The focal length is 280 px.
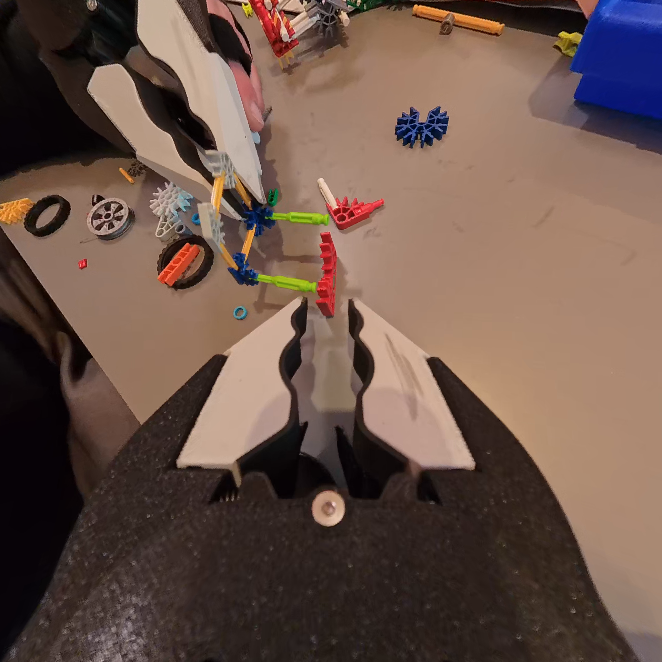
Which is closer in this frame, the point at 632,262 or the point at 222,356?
the point at 222,356

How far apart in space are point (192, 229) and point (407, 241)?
0.173 metres

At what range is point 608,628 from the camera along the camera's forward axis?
1.64 inches

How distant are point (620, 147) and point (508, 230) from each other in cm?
8.9

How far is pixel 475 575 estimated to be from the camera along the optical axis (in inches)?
1.72

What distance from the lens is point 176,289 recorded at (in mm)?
211

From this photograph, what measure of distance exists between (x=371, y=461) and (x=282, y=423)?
2.6cm

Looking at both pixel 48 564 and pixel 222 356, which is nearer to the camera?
pixel 222 356

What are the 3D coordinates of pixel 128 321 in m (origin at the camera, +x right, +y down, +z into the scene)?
(-0.154, -0.007, 0.212)

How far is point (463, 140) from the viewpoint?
0.201m

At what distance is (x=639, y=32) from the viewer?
0.140 m

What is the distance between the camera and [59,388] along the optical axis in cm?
28.5

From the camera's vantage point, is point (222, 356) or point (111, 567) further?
point (222, 356)

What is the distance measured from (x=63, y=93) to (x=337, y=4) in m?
0.232

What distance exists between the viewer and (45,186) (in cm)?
29.2

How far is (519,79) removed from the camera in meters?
0.208

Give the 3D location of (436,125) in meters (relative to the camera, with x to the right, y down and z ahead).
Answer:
(0.077, -0.149, 0.202)

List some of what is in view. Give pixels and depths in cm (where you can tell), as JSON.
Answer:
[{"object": "red fan-shaped connector", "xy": [328, 272], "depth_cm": 17.5}, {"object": "black tyre", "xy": [204, 267], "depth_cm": 20.5}, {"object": "table", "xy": [501, 322], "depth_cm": 15.6}, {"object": "red corner connector", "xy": [349, 214], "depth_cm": 19.7}, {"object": "blue ring", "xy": [240, 312]}]
